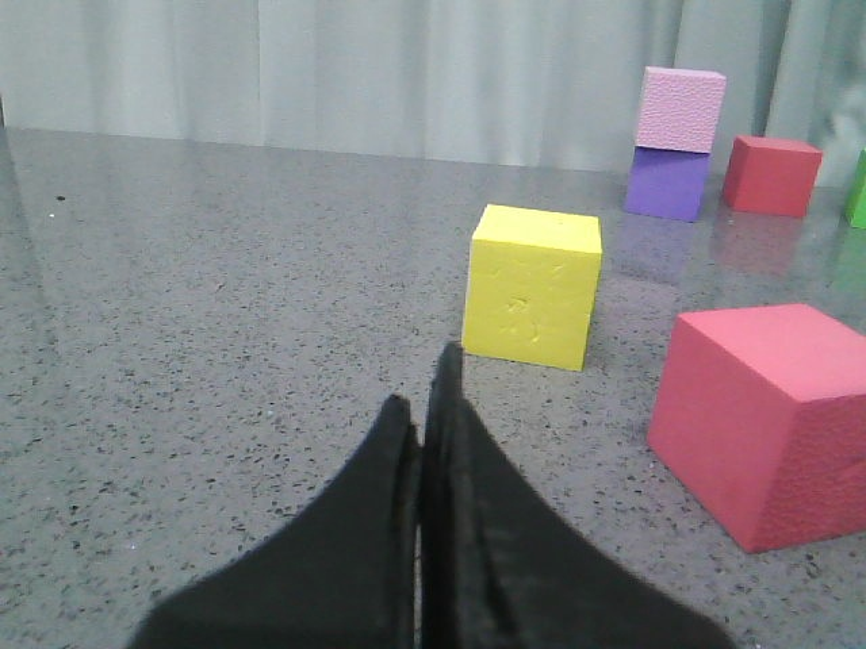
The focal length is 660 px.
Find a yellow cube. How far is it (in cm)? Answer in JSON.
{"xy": [533, 260], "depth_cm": 30.6}
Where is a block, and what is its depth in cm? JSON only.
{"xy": [759, 422], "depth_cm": 21.1}
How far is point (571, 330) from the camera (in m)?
0.315
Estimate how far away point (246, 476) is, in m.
0.238
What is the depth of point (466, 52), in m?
0.709
